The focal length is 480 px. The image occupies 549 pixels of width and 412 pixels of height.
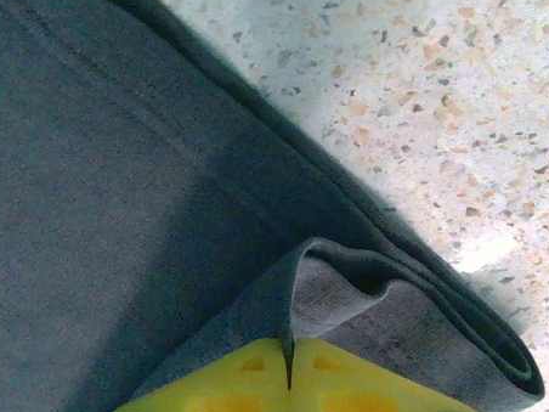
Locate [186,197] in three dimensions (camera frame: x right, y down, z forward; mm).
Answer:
(-25, -2, 134)

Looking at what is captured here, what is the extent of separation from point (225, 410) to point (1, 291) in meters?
0.123

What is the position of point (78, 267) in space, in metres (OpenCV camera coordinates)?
(-0.062, 0.020, 0.152)

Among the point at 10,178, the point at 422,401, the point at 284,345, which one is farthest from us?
the point at 10,178

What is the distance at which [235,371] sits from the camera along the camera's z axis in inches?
3.05

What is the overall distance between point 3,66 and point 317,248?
9.6 cm

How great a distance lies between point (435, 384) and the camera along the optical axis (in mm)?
134

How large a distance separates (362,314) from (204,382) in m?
0.067

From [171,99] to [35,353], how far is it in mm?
112

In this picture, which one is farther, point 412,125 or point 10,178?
point 10,178

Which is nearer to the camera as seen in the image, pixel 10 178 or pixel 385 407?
pixel 385 407

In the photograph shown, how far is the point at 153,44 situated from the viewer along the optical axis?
115mm

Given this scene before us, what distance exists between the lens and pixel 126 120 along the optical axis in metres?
0.127

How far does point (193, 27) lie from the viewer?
114mm

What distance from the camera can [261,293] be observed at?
0.388 ft

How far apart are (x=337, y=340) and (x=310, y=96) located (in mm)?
68

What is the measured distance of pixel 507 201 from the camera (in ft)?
0.401

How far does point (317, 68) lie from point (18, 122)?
84 mm

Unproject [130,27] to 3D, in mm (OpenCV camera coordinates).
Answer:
(-35, -43, 114)

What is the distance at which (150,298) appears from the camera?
6.00 inches

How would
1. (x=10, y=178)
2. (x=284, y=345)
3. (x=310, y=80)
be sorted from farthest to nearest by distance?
1. (x=10, y=178)
2. (x=310, y=80)
3. (x=284, y=345)

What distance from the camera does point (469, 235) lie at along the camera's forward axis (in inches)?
5.04
